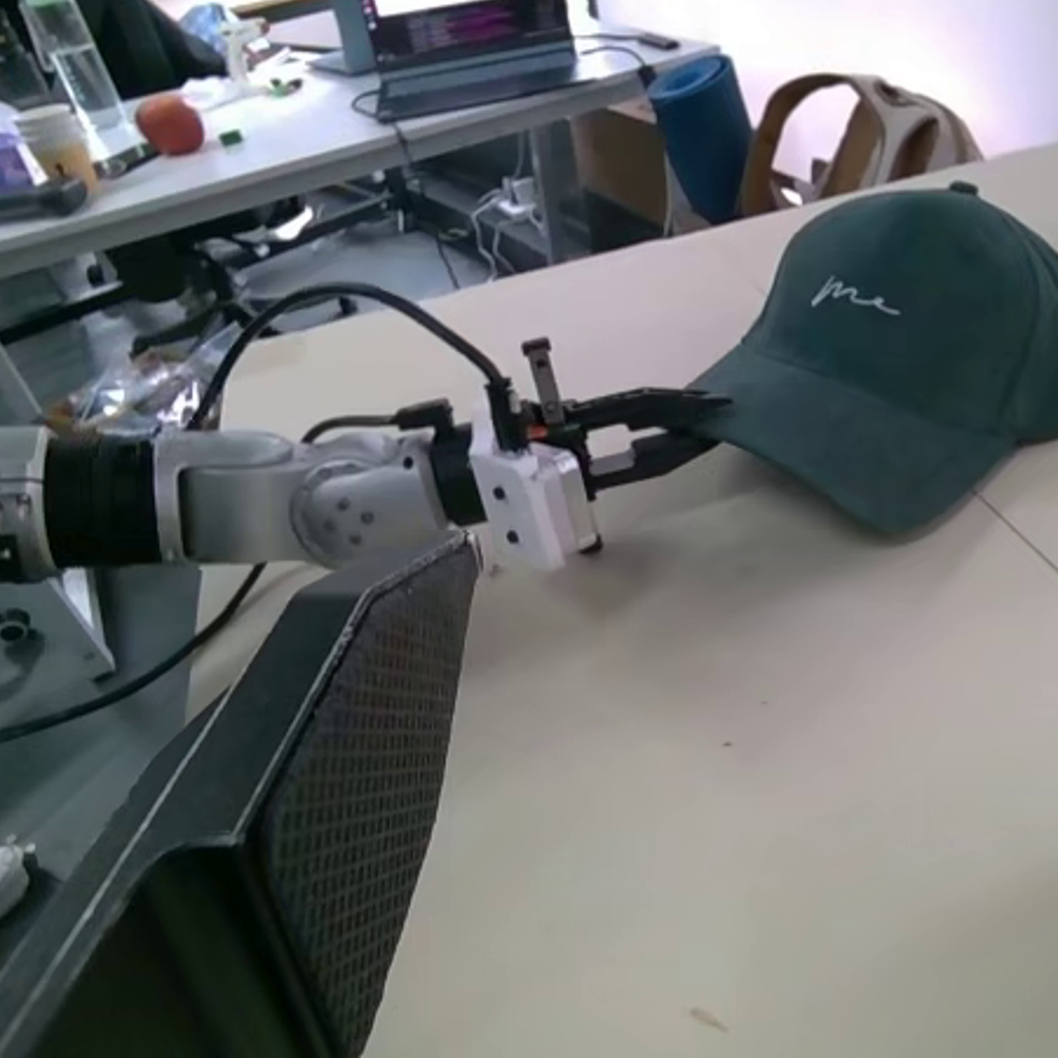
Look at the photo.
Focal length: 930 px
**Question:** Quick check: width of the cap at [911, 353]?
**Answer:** 16.8 centimetres.

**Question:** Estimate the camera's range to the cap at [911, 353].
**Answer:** 47.7 centimetres.

